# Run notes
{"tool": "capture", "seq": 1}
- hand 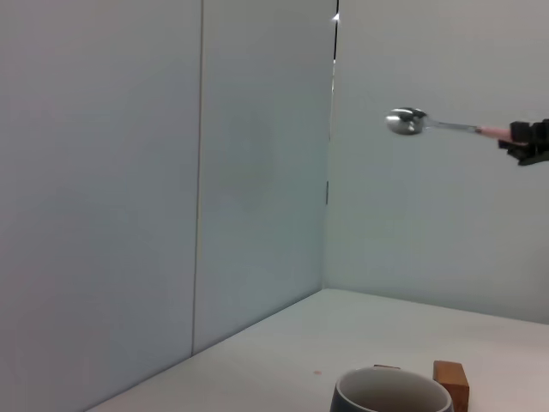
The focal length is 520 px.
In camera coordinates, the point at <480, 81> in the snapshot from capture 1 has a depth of 87.7 centimetres.
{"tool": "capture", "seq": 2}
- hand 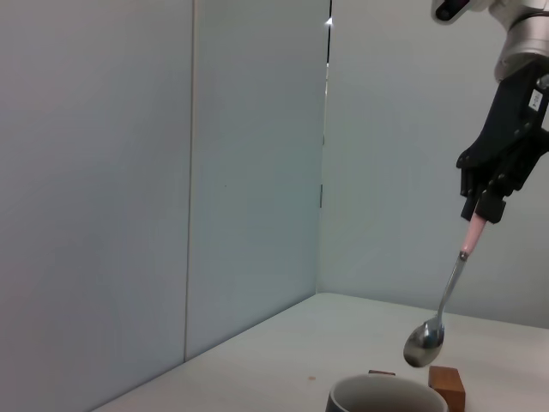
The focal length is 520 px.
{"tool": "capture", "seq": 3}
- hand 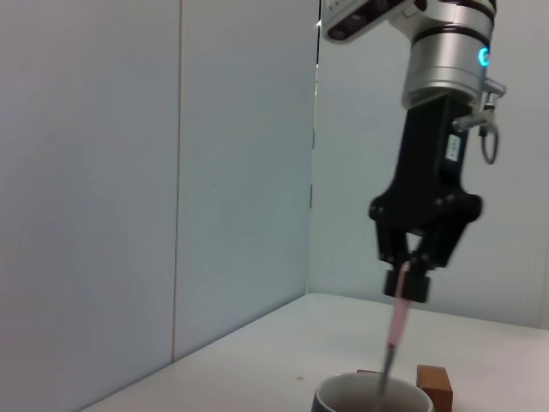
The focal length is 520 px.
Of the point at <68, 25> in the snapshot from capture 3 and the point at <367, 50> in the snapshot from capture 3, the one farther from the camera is the point at <367, 50> in the snapshot from capture 3.
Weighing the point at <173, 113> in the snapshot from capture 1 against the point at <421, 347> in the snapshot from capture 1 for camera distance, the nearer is the point at <173, 113> in the snapshot from capture 1.
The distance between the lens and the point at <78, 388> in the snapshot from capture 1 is 49.3 centimetres.
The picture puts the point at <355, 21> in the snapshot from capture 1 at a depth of 96.1 centimetres.
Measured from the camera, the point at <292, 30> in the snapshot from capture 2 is 83.6 centimetres away.
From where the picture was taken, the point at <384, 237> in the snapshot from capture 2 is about 95.7 centimetres away.
